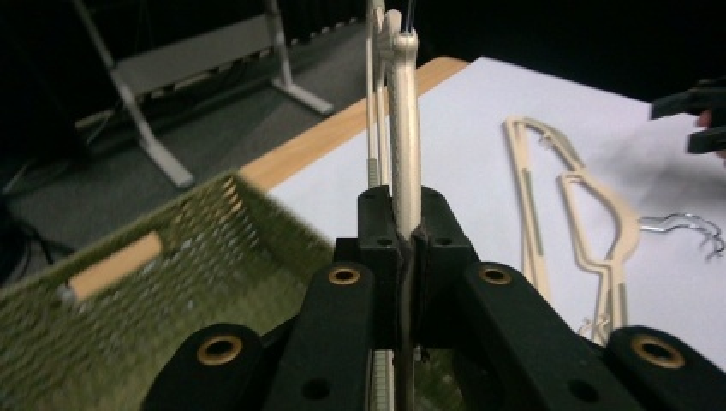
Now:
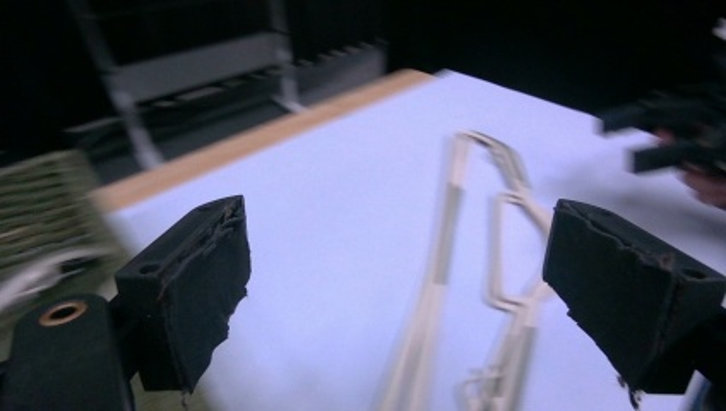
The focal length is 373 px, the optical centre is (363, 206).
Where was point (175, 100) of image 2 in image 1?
[171, 90]
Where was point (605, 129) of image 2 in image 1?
[654, 113]
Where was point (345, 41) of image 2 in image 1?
[334, 18]
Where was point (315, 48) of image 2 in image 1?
[306, 27]
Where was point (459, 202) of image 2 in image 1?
[531, 184]
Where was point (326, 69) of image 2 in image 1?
[313, 47]
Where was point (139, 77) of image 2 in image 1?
[139, 70]
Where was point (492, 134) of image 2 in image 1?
[539, 119]
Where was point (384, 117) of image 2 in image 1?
[437, 108]
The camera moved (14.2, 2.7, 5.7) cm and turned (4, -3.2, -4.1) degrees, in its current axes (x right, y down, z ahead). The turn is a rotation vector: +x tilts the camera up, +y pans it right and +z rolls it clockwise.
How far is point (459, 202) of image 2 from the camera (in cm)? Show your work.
In image 1: (531, 184)
Lens distortion: small
Corrected for the turn = (531, 184) rotated by (-4, 3.2, 4.1) degrees = (557, 223)
Shift in x = 557 - 459 = 98 px
Pixels from centre = 557 - 363 = 194 px
Depth = (focal length * move right - pixels from centre * move ahead) / shift = (373 * 14.2 - 194 * 5.7) / 98 = (5296.6 - 1105.8) / 98 = 4190.8 / 98 = 42.8 cm
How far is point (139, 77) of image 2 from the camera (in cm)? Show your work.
In image 1: (139, 70)
Lens distortion: small
Corrected for the turn = (139, 70) rotated by (-4, 3.2, 4.1) degrees = (180, 88)
Shift in x = 180 - 139 = 41 px
Pixels from centre = 180 - 363 = -183 px
Depth = (focal length * move right - pixels from centre * move ahead) / shift = (373 * 14.2 - (-183) * 5.7) / 41 = (5296.6 - (-1043.1)) / 41 = 6339.7 / 41 = 154.6 cm
